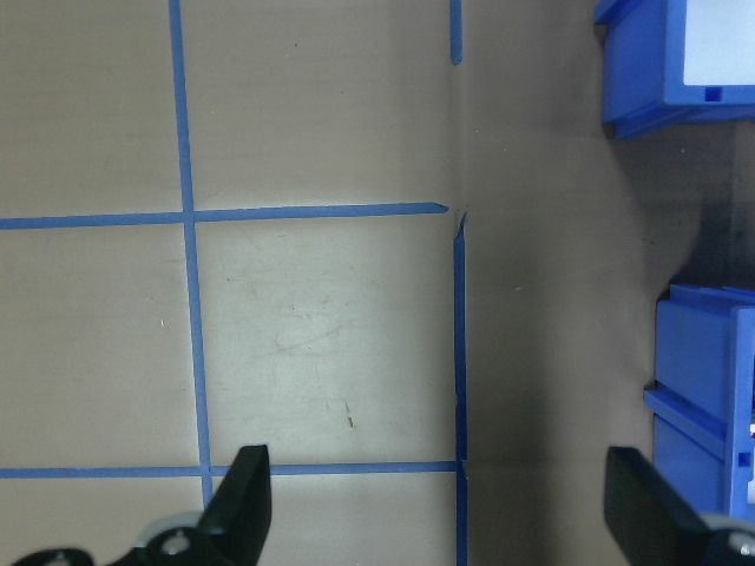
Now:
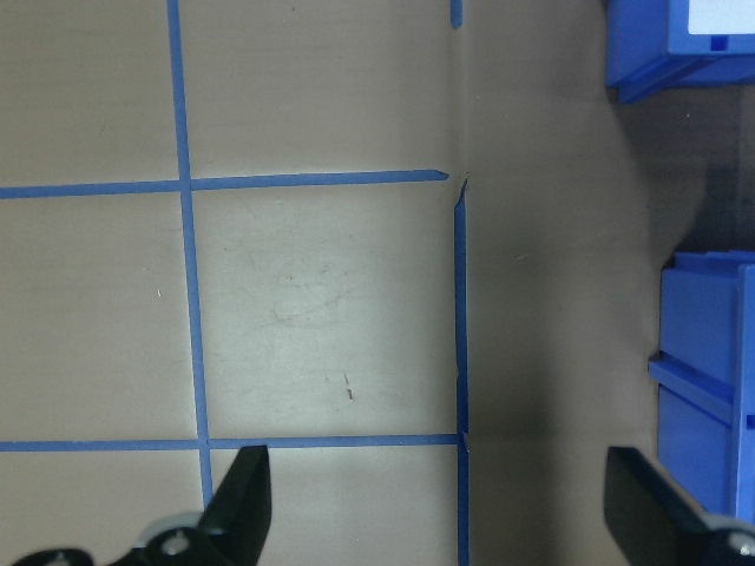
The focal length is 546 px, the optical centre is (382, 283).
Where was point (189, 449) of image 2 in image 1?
[191, 477]
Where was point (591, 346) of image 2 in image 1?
[588, 375]
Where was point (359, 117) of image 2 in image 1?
[360, 151]
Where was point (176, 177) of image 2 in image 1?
[179, 209]
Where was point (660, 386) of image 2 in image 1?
[655, 415]
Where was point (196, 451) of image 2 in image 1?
[198, 478]
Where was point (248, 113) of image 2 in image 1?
[250, 146]
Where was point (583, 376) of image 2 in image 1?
[580, 405]
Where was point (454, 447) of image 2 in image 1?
[453, 474]
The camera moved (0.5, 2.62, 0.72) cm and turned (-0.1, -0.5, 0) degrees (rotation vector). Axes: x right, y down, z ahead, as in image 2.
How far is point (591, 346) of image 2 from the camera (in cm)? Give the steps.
Match in image 1: (588, 375)
Lens distortion: small
With the camera's turn undone = (588, 375) rotated by (0.1, 0.5, 0) degrees = (593, 374)
Disparity in y = 374 - 346 = 28 px
Pixels from centre = 374 - 283 = 91 px
Depth = (focal length * move down - pixels from centre * move ahead) / disparity = (546 * 2.62 - 91 * 0.72) / 28 = (1430.52 - 65.52) / 28 = 1365 / 28 = 48.8 cm
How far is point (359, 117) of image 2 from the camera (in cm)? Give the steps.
Match in image 1: (360, 151)
Lens distortion: small
With the camera's turn undone = (360, 151) rotated by (0.1, 0.5, 0) degrees = (365, 150)
Disparity in y = 150 - 117 = 33 px
Pixels from centre = 150 - 283 = -133 px
Depth = (focal length * move down - pixels from centre * move ahead) / disparity = (546 * 2.62 - (-133) * 0.72) / 33 = (1430.52 - (-95.76)) / 33 = 1526.28 / 33 = 46.3 cm
